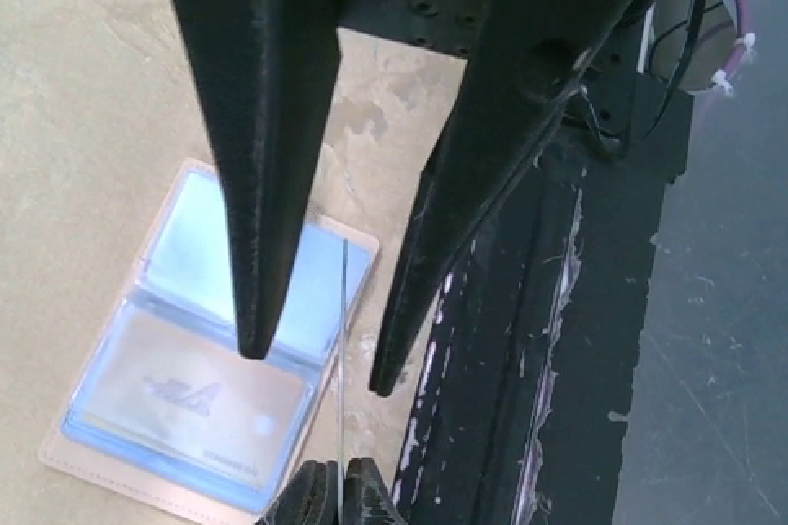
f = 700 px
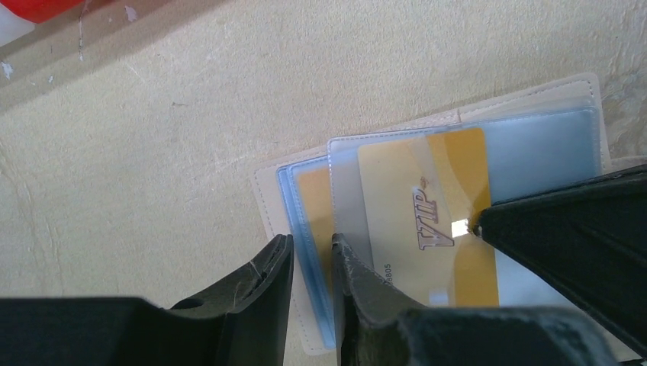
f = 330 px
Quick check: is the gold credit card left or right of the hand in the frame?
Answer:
Right.
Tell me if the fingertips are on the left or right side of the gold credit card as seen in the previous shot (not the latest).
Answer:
Right.
